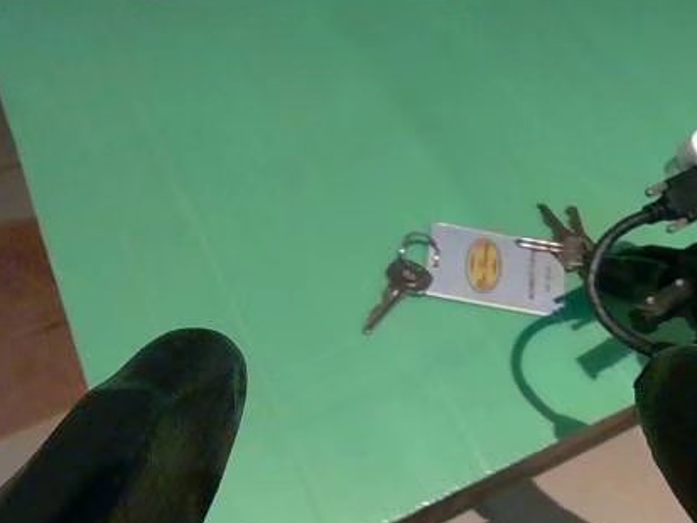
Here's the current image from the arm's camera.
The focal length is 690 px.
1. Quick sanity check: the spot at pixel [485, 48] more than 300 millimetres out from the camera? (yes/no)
Yes.
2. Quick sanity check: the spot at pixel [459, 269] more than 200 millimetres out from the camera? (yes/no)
Yes.
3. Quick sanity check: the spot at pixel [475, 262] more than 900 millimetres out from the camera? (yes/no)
No.
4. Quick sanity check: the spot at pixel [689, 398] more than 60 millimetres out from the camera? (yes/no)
Yes.
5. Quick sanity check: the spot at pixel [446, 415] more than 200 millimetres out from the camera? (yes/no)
Yes.
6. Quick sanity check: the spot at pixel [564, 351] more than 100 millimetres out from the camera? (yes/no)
Yes.
